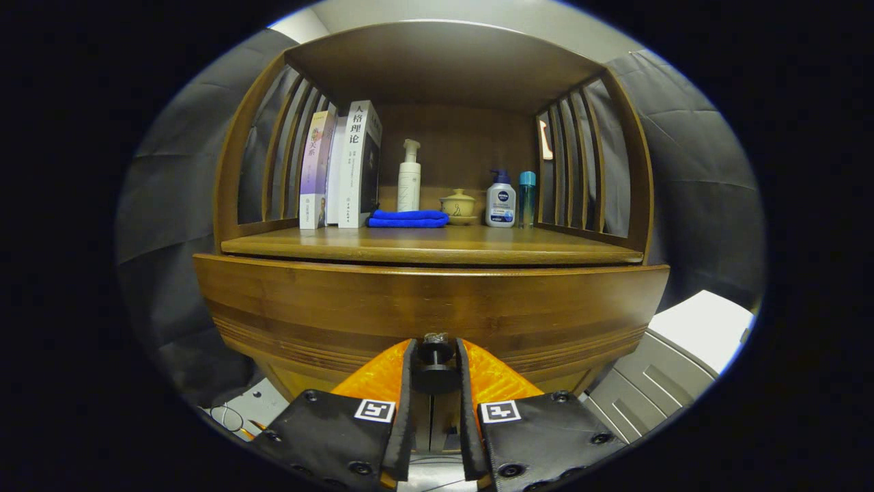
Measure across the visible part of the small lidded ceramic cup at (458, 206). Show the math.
Actual span ≈ 6.6 cm
Edges: (441, 207), (475, 206)
Span in pixels = √((475 − 441)² + (207 − 206)²) = 34 px
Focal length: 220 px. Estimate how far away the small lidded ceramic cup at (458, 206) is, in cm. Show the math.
Depth = focal length × actual span ÷ span in pixels = 220 × 6.6 ÷ 34 = 42.7 cm
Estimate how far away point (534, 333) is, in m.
0.161
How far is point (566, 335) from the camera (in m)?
0.165
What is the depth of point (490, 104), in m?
0.417
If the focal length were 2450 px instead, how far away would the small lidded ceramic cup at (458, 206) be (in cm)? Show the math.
Depth = focal length × actual span ÷ span in pixels = 2450 × 6.6 ÷ 34 = 475.6 cm
